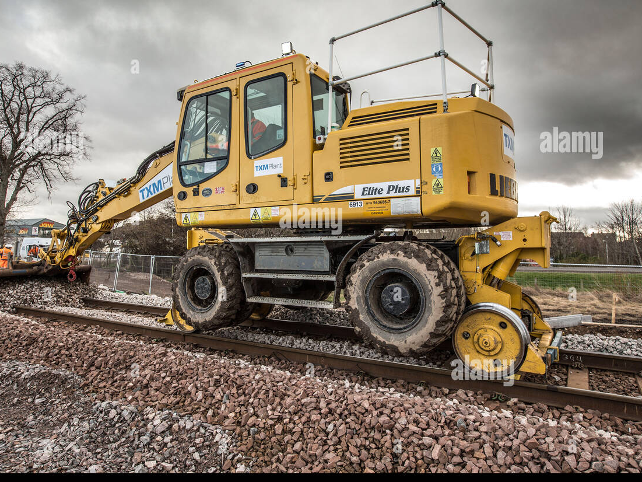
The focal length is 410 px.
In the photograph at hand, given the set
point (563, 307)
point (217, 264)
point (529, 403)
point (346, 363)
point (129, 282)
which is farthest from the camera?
point (129, 282)

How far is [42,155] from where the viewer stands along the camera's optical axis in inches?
970

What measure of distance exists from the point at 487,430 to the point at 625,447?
35.8 inches

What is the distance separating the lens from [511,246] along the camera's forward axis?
4697mm

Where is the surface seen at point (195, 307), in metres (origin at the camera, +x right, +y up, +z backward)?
(-1.96, -1.03, -6.29)

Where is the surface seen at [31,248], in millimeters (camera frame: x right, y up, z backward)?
(-8554, -214, -11831)

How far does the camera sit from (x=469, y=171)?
4.50 meters

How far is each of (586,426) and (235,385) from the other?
3.22 m

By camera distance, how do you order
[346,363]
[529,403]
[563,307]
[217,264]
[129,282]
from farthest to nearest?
[129,282] → [563,307] → [217,264] → [346,363] → [529,403]

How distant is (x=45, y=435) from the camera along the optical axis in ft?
11.8

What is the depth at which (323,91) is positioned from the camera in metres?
5.93

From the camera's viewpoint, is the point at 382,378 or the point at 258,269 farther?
the point at 258,269

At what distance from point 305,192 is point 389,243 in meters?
1.29

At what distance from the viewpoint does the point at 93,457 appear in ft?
10.5

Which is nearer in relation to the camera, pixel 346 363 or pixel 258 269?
pixel 346 363

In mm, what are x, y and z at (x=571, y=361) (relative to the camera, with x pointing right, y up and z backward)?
(3285, -1583, -5421)

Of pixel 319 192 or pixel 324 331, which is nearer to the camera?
pixel 319 192

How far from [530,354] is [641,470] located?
155 cm

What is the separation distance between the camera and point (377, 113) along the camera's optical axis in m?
4.97

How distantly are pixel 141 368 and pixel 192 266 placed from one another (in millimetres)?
2000

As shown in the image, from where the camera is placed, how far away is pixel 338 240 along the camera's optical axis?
516 centimetres

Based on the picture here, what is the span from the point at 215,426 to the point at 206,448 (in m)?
0.26

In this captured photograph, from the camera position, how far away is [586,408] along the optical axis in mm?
3861
